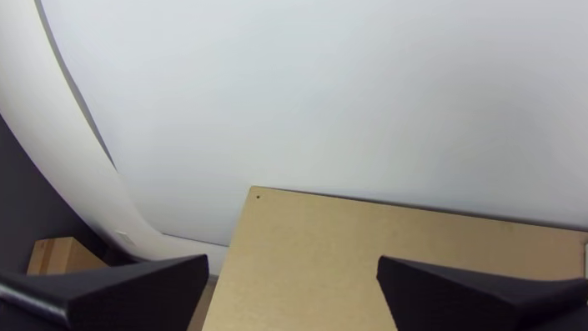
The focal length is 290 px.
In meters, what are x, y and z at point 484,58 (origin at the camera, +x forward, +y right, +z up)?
(0.324, 0.268, 0.158)

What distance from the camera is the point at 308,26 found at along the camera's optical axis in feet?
1.155

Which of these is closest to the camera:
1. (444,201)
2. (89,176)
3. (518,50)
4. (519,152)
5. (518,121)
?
(518,50)

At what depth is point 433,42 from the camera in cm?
33.0

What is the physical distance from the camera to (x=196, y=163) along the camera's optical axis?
0.609m

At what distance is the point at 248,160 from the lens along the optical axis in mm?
573

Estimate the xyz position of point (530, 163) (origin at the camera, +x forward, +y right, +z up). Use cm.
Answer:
(43.4, 47.4, 1.5)

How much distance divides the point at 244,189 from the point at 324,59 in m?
0.367

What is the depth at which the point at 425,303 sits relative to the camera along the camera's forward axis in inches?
2.72

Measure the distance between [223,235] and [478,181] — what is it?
27.93 inches

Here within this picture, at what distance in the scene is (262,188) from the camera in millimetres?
624

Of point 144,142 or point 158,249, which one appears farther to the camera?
point 158,249

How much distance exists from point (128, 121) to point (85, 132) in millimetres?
181

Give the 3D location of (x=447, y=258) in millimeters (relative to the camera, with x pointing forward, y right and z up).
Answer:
(487, 302, -176)

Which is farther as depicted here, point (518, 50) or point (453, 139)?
point (453, 139)

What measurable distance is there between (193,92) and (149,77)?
0.089 m

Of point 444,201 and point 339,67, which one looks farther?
point 444,201

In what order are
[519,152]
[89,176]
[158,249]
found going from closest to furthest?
[519,152]
[89,176]
[158,249]

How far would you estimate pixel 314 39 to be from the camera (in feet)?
1.200

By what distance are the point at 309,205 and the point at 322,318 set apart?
0.764ft

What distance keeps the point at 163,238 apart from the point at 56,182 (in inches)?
20.22

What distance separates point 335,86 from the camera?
0.416m

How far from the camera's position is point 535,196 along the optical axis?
1.610ft
